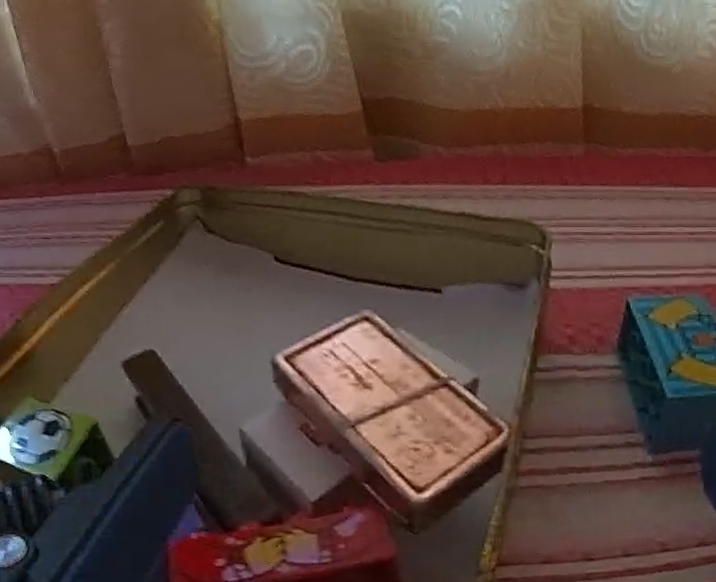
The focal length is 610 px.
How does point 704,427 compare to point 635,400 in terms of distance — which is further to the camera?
point 635,400

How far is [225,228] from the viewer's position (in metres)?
0.324

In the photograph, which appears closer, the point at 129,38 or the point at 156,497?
the point at 156,497

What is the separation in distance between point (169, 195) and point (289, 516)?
18.3 cm

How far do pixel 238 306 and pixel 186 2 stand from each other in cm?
22.2

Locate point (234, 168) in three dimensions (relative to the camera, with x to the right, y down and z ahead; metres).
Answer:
(-0.094, -0.090, 0.447)

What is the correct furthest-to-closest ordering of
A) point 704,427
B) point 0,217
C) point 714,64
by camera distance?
1. point 0,217
2. point 714,64
3. point 704,427

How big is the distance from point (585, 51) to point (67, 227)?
0.395m

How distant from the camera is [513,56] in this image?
0.385 metres

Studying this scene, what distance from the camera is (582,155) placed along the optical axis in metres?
0.435

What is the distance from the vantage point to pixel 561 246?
0.334 meters

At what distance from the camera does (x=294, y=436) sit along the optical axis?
196 mm

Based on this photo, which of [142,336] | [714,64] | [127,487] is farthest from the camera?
[714,64]

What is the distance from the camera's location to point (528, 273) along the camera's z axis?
0.266 m

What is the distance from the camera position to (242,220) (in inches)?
12.53

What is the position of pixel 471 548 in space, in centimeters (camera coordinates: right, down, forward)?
(3.4, 8.4, 18.4)

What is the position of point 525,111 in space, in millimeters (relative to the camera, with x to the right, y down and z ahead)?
(119, -130, 415)

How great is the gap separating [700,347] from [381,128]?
0.308 metres

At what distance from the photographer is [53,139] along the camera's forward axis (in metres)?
0.432

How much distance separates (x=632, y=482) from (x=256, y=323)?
0.582 ft

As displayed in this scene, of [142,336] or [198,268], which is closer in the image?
[142,336]

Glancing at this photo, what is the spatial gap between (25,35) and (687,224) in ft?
1.579

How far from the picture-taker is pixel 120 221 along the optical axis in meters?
0.399
